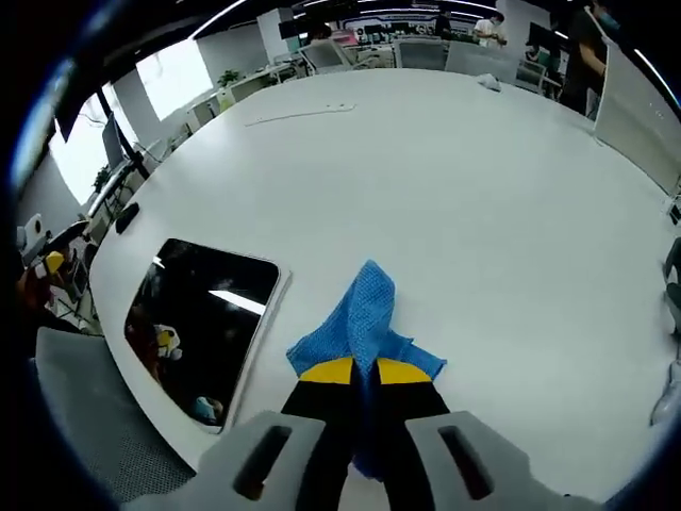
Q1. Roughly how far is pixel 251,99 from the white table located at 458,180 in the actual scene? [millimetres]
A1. About 1030 mm.

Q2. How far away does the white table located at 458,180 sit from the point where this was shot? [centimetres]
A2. It's roughly 21.1 cm from the lens.

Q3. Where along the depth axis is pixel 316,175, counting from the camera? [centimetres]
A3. Roughly 25.2 cm.

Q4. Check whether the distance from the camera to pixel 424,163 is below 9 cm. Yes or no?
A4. no

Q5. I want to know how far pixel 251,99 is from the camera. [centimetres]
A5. It's roughly 76.9 cm from the lens.

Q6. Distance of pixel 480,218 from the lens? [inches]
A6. I'd say 7.0 in.

